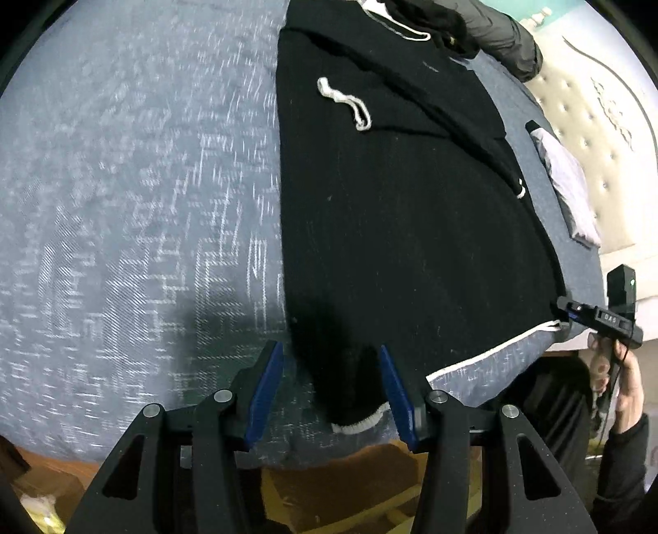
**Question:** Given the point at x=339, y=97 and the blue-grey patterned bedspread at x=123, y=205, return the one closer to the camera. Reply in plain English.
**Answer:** Of the blue-grey patterned bedspread at x=123, y=205 and the point at x=339, y=97, the one nearer the lens is the blue-grey patterned bedspread.

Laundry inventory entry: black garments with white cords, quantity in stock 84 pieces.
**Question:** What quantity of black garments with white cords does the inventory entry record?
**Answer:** The inventory entry records 84 pieces.

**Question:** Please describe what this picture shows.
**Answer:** A black garment with white cords lies on a blue-grey patterned bed, with black and blue gripper jaws in the foreground and a person's hand holding a black device at the right.

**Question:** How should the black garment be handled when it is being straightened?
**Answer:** It should be grasped gently by its edges and smoothed flat, taking care not to pull on the white cords.

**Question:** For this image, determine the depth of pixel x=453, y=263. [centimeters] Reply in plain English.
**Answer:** The distance from the camera to pixel x=453, y=263 comes out to 19.6 centimetres.

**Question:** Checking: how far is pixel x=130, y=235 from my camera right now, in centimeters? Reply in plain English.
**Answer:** From where the picture was taken, pixel x=130, y=235 is about 11.0 centimetres away.

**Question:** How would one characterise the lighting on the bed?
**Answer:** Bright and fairly even.

